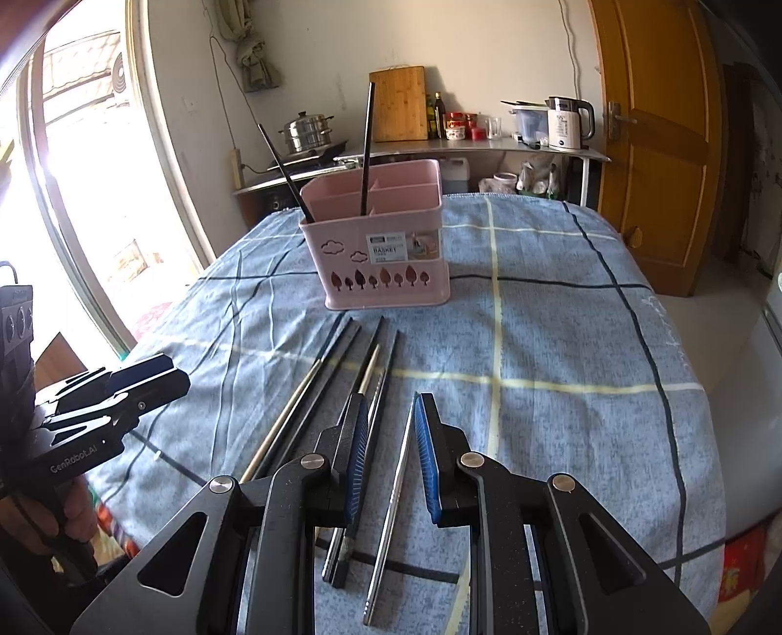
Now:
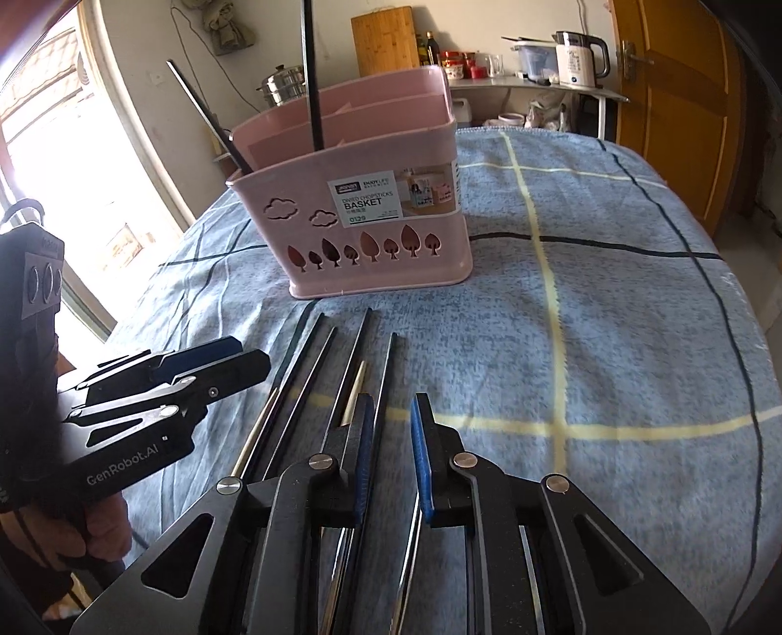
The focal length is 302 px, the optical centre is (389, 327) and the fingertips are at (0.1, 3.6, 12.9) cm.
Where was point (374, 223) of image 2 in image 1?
[390, 263]
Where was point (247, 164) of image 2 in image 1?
[309, 214]
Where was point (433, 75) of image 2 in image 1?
[433, 168]
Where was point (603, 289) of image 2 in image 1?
[534, 308]
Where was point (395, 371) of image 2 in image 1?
[398, 350]
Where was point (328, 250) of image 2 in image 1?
[359, 277]
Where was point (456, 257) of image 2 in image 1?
[438, 287]
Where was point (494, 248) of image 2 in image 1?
[465, 284]
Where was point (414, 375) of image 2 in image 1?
[409, 352]
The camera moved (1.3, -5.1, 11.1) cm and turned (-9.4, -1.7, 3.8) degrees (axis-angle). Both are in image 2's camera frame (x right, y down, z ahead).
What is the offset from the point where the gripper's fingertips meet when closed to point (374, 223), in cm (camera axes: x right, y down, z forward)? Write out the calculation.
In image 1: (390, 263)
Lens distortion: small
With the camera's turn undone = (390, 263) rotated by (9.4, 1.7, -3.8) degrees = (393, 209)
Shift in x = 393 - 374 = 19 px
Pixels from centre = 393 - 389 = 4 px
Depth = (focal length · move right - pixels from centre · move ahead) / shift = (302 · 1.3 - 4 · 11.1) / 19 = (392.6 - 44.4) / 19 = 348.2 / 19 = 18.3 cm
Right of the camera ≈ -0.9 cm
Down from the camera ≈ -6.7 cm
Offset = (right, down, depth) - fingertips = (-0.9, -6.7, 18.3) - (0.1, 3.6, 12.9) = (-1.0, -10.3, 5.4) cm
Between the fingers? no
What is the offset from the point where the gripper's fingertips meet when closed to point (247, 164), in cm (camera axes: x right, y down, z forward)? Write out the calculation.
In image 1: (309, 214)
Lens distortion: too large to triangulate
Depth ≈ 17.1 cm
Right of the camera ≈ -10.0 cm
Down from the camera ≈ -11.4 cm
Offset = (right, down, depth) - fingertips = (-10.0, -11.4, 17.1) - (0.1, 3.6, 12.9) = (-10.1, -15.0, 4.2) cm
Between the fingers? no
